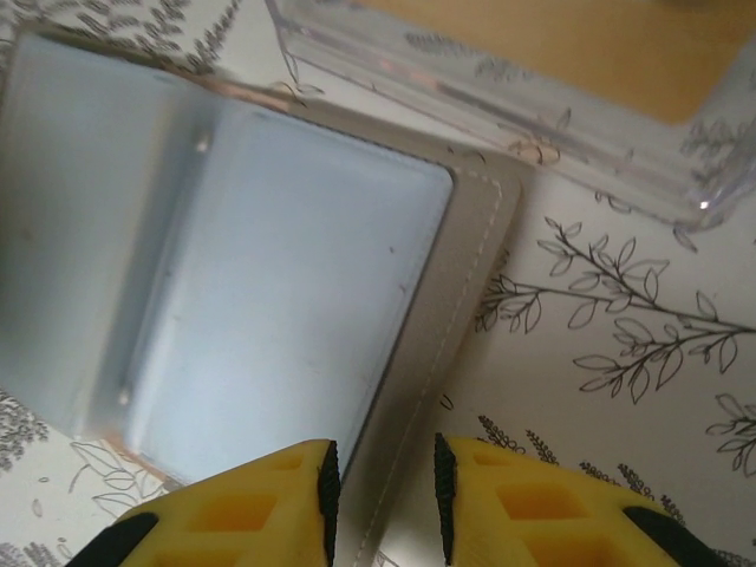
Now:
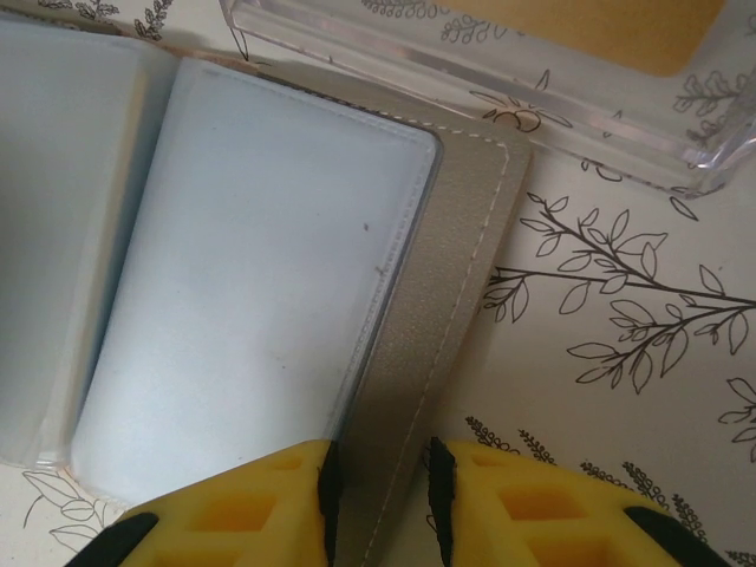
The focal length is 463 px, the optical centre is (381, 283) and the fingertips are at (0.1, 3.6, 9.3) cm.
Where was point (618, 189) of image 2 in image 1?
[627, 219]
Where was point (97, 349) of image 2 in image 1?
[131, 338]
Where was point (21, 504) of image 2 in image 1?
[68, 472]
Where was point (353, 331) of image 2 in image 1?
[379, 341]
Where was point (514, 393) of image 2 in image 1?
[524, 397]
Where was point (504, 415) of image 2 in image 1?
[515, 417]
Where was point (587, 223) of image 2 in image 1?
[598, 248]
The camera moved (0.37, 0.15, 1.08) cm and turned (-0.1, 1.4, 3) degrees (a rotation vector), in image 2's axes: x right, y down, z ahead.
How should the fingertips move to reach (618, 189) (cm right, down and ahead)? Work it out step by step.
Same point in image 1: (627, 219)
Lens distortion: small
With the camera's turn undone = (627, 219) rotated by (0.1, -1.4, -3) degrees = (609, 207)
Disparity in y = 207 - 189 = 18 px
Pixels from centre = 207 - 283 = -76 px
Depth = (focal length · move down - pixels from centre · move ahead) / disparity = (463 · 0.15 - (-76) · 1.08) / 18 = (69.45 - (-82.08)) / 18 = 151.53 / 18 = 8.4 cm
Right of the camera = (x - centre x) · depth / focal length = (618 - 381) · 8.4 / 463 = 4.3 cm
Down from the camera = (y - centre y) · depth / focal length = (189 - 283) · 8.4 / 463 = -1.7 cm
From the fingertips = (right, down, depth) - fingertips = (4.3, -1.7, 8.4) - (0.1, 3.6, 9.3) = (4.2, -5.3, -0.9) cm
Between the fingers? no
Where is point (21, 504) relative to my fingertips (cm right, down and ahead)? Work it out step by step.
Same point in image 1: (68, 472)
Lens distortion: small
With the camera's turn undone = (68, 472) rotated by (0.1, -1.4, -3) degrees = (62, 491)
Disparity in x = 62 - 21 = 41 px
Pixels from centre = 62 - 381 = -319 px
Depth = (focal length · move right - pixels from centre · move ahead) / disparity = (463 · 0.37 - (-319) · 1.08) / 41 = (171.31 - (-344.52)) / 41 = 515.83 / 41 = 12.6 cm
Right of the camera = (x - centre x) · depth / focal length = (21 - 381) · 12.6 / 463 = -9.8 cm
Down from the camera = (y - centre y) · depth / focal length = (504 - 283) · 12.6 / 463 = 6.0 cm
From the fingertips = (right, down, depth) - fingertips = (-9.8, 6.0, 12.6) - (0.1, 3.6, 9.3) = (-9.9, 2.4, 3.3) cm
Between the fingers? no
